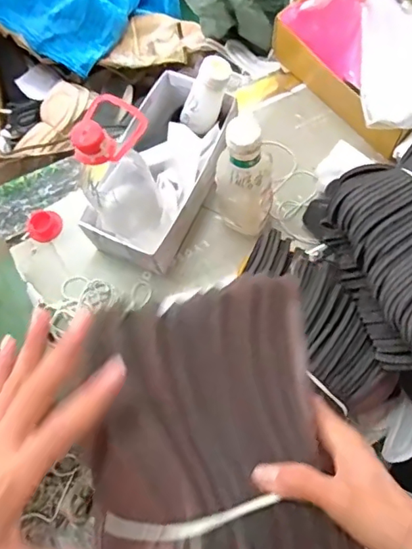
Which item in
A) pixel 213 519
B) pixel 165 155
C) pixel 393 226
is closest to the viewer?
pixel 213 519

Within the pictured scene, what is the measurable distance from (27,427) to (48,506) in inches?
16.57

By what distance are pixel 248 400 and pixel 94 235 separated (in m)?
0.43

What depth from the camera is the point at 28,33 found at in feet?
4.11

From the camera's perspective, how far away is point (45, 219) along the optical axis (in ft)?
2.61

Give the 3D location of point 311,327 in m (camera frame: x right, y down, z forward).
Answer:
(0.120, 0.059, 0.559)

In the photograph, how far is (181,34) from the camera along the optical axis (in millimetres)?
1329

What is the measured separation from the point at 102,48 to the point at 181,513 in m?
1.26

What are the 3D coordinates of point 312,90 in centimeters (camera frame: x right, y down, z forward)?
(18.5, -31.6, 86.2)

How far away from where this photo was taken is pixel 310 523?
12.20 inches

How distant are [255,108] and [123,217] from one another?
325mm

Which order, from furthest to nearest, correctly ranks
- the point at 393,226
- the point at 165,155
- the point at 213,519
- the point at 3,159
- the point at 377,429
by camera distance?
1. the point at 3,159
2. the point at 165,155
3. the point at 377,429
4. the point at 393,226
5. the point at 213,519

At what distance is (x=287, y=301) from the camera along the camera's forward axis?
0.39 meters

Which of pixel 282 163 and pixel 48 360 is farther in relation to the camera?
pixel 282 163

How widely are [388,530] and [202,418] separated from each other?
0.13 meters

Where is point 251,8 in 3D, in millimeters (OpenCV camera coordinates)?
(94, -536, 1023)

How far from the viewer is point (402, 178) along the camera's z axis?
1.863ft

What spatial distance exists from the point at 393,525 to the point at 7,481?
0.22 metres

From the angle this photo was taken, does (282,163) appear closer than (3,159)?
Yes

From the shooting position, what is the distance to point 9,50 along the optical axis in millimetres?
1269

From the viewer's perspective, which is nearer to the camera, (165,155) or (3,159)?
(165,155)

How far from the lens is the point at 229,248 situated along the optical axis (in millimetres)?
780

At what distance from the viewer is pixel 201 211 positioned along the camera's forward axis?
0.79m
